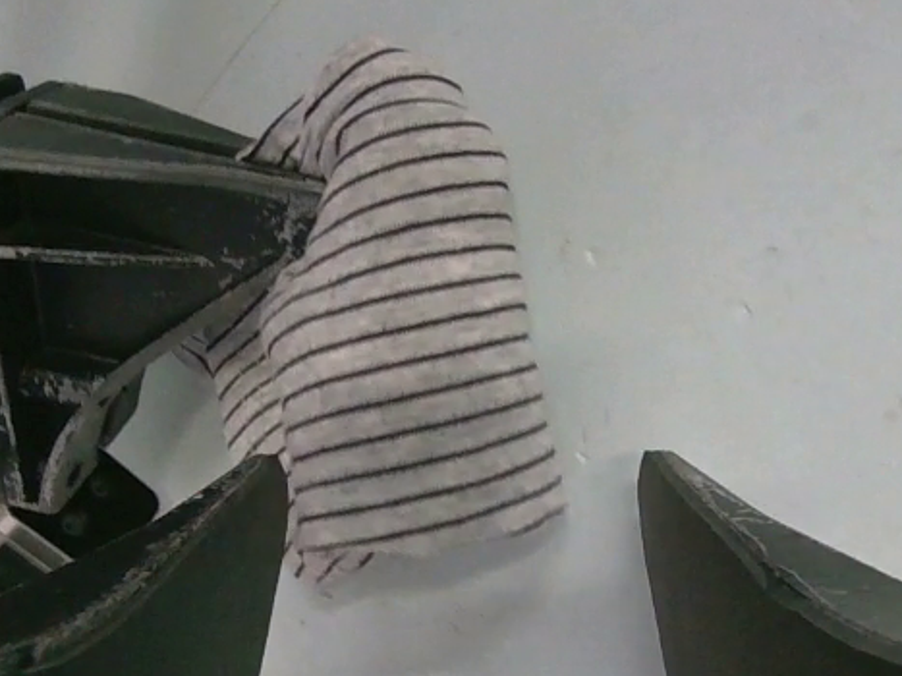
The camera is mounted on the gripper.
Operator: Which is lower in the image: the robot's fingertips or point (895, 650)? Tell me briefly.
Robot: Point (895, 650) is lower in the image.
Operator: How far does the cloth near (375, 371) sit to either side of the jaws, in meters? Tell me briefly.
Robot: Laterally, the cloth near (375, 371) lies away from the gripper tips by 0.017 m left.
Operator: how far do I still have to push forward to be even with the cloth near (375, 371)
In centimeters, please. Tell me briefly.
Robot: The along-axis distance from the fingertips to the cloth near (375, 371) works out to 2.6 cm.
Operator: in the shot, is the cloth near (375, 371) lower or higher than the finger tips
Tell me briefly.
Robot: The cloth near (375, 371) is higher in the shot.
